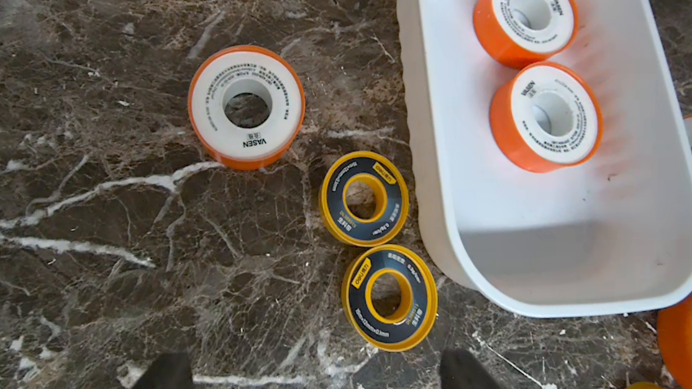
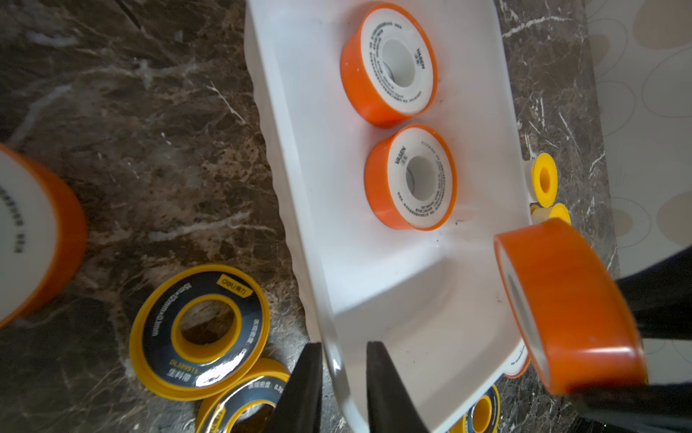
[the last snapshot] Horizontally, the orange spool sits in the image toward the right.
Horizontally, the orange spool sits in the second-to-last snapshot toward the right.
